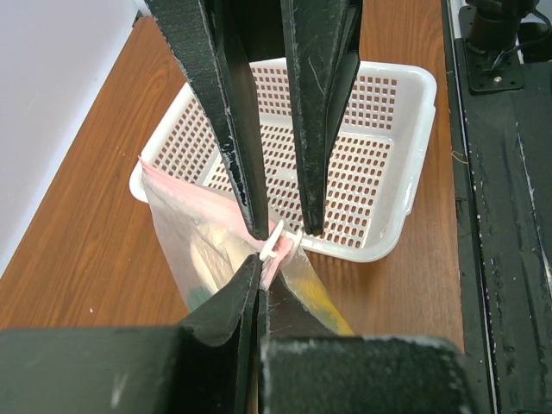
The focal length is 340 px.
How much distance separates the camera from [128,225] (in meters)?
0.545

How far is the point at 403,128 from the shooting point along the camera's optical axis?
45.3cm

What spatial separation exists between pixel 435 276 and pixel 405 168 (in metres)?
0.140

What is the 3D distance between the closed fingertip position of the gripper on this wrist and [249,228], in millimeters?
37

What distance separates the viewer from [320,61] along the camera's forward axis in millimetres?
89

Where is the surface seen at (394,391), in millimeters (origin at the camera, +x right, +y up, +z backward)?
(10, -16, -30)

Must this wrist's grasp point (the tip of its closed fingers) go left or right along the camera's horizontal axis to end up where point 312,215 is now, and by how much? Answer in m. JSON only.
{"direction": "right", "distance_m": 0.018}

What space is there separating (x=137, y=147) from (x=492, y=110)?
59.1cm

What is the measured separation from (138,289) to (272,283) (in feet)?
1.424

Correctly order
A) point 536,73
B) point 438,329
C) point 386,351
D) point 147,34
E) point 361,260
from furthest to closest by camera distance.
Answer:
point 147,34 > point 536,73 > point 438,329 > point 361,260 > point 386,351

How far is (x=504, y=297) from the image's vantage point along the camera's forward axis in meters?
0.370

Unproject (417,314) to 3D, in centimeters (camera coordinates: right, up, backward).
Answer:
(15.6, -12.0, -38.4)

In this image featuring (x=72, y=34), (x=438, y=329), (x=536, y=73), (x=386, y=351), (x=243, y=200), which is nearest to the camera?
(x=386, y=351)

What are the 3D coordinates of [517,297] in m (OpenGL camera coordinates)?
(0.260, -0.097, -0.366)

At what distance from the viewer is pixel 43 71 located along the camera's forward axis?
0.636 metres

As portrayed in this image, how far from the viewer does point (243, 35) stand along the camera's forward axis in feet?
0.424

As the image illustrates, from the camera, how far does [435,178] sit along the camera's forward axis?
45.7 cm

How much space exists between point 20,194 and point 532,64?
2.864 feet

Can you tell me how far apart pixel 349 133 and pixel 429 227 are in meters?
0.188

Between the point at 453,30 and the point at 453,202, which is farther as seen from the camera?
the point at 453,30

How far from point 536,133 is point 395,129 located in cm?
18.2

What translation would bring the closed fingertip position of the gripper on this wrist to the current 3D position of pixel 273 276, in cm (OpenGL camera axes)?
(0.5, 0.0, 2.7)

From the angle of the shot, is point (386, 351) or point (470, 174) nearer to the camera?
point (386, 351)

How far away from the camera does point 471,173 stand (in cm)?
44.8

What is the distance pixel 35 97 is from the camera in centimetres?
62.2

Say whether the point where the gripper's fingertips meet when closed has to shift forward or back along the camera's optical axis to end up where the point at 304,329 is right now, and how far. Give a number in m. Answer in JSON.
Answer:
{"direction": "back", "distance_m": 0.070}
